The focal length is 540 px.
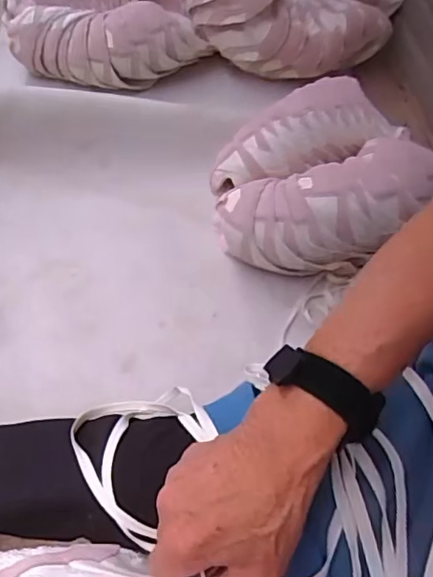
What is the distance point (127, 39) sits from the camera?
1038 mm

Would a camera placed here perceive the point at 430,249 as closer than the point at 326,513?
Yes

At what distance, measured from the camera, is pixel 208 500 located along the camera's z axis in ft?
0.979

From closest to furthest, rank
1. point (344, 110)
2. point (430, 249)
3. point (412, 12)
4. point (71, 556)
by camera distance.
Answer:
1. point (430, 249)
2. point (71, 556)
3. point (344, 110)
4. point (412, 12)

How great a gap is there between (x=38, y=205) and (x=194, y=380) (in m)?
0.420

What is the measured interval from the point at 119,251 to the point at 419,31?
839 mm

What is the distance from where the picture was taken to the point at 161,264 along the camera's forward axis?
0.882 metres

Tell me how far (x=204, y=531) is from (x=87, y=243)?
66.2 cm

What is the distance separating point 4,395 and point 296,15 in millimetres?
880

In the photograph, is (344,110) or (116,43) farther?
(116,43)

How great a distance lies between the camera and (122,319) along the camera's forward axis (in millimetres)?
812

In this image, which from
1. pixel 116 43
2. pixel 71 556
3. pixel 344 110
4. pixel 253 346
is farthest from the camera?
pixel 116 43

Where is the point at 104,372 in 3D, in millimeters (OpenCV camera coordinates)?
(-157, 118, 747)

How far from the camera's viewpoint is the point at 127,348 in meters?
0.776

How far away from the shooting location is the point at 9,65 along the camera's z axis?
110.8cm

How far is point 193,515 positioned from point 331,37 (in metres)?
1.006

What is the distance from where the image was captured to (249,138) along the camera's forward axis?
0.879 meters

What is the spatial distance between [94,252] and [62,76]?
1.502ft

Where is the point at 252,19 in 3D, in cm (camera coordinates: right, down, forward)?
(6.7, -51.9, 105.0)

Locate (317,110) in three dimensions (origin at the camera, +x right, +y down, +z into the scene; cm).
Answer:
(15.6, -28.3, 88.3)

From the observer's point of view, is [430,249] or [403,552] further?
[403,552]

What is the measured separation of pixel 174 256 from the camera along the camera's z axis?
35.03 inches

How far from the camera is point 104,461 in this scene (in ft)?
1.260
